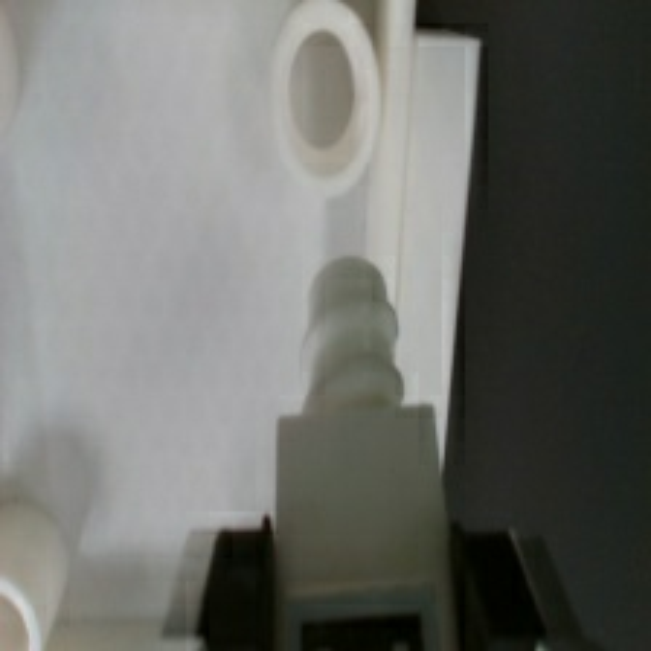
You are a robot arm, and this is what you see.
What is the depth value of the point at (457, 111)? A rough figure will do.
Maybe 16 centimeters.
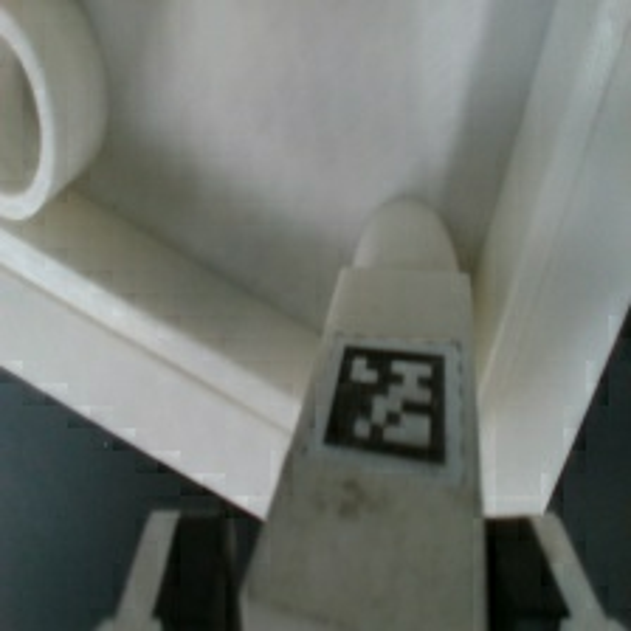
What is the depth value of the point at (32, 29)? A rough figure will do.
Maybe 11 centimeters.
